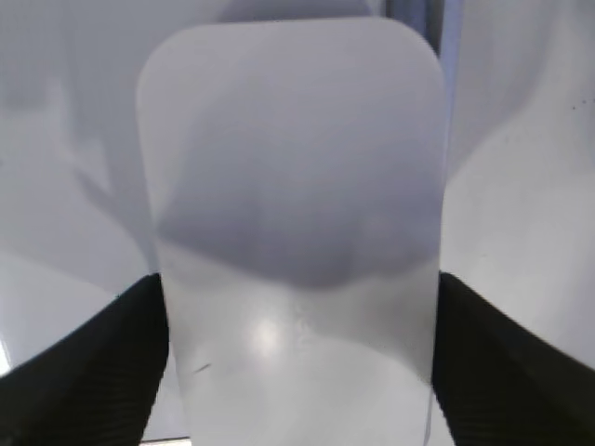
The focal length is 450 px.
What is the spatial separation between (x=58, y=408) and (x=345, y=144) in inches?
2.65

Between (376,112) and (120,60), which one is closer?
(376,112)

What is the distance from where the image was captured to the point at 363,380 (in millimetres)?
110

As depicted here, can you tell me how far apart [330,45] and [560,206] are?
0.105m

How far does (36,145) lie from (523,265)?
0.156 metres

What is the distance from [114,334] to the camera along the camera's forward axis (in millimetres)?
86

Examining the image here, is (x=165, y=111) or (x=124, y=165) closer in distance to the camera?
(x=165, y=111)

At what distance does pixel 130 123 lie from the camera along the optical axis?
0.124 metres

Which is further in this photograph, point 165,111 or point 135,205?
point 135,205

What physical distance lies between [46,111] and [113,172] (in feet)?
0.074

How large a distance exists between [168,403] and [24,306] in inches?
2.16

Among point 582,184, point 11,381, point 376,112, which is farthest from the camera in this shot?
point 582,184

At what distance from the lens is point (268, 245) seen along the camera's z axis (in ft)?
0.324

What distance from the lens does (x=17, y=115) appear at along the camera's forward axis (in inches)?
4.74

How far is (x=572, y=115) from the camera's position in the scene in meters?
0.140

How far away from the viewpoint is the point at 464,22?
4.92 inches

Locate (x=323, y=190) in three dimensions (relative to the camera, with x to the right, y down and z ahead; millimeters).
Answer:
(5, -3, 96)

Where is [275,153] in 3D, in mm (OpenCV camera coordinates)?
(-5, -11, 94)

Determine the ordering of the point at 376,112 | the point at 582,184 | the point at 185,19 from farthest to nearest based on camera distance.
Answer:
the point at 582,184
the point at 185,19
the point at 376,112

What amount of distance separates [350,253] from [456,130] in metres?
0.061

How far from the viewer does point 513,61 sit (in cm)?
13.1

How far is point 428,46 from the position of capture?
0.297 feet

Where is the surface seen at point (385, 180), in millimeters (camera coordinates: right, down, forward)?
(18, -5, 96)
